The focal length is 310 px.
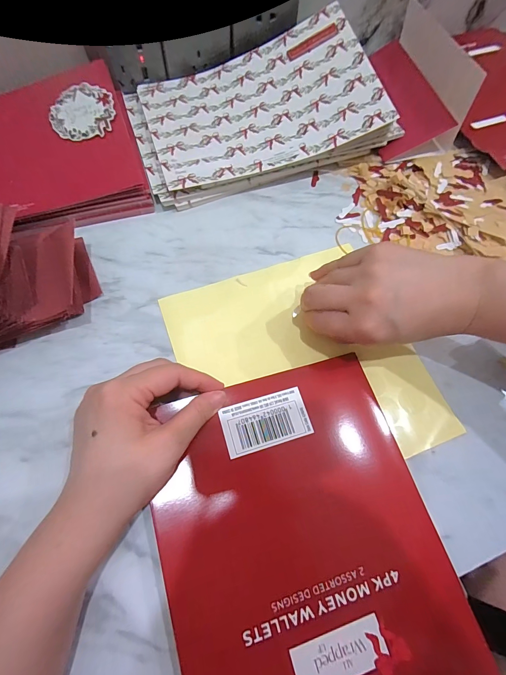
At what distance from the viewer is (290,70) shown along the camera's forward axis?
15.01 inches

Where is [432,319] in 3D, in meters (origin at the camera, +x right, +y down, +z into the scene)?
(0.129, -0.013, 0.227)

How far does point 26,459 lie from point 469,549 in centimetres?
34.8

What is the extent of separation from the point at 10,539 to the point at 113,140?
0.375 meters

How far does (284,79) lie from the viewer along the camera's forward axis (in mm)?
380

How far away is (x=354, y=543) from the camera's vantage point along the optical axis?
22.5 cm

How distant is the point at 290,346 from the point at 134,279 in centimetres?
17.0

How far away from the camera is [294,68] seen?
1.247ft

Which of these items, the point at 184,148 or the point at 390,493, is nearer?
the point at 390,493

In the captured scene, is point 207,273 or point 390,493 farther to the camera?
point 207,273

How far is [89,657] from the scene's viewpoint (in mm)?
200

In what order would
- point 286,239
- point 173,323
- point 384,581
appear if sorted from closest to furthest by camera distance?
point 384,581
point 173,323
point 286,239

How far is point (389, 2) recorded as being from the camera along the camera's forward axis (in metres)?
0.430

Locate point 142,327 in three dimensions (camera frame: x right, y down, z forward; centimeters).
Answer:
(-10.4, -1.0, 29.6)

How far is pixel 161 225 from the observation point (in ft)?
1.125

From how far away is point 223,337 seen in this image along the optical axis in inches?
11.61

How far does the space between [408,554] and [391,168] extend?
0.404 metres

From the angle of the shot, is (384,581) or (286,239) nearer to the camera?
(384,581)

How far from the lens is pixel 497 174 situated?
399mm

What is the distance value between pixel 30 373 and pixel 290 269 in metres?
0.258

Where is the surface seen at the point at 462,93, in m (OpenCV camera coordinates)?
(0.232, -0.271, 0.356)

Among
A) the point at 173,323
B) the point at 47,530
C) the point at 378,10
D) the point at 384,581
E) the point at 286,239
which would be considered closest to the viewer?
the point at 47,530

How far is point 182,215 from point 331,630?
0.379 metres
